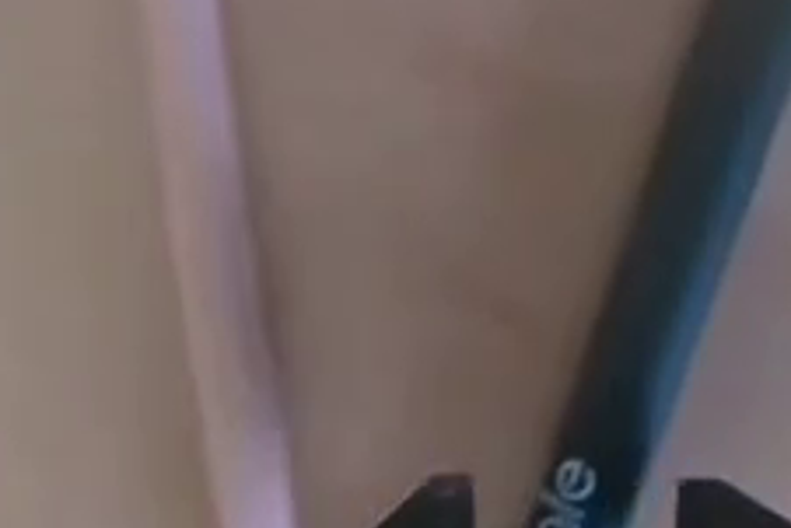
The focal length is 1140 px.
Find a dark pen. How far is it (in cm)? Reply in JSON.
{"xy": [642, 281], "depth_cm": 11.0}
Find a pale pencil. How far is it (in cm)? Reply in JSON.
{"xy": [208, 162], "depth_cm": 11.1}
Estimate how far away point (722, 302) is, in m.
0.114
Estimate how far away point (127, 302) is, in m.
0.115
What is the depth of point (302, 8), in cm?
10.8
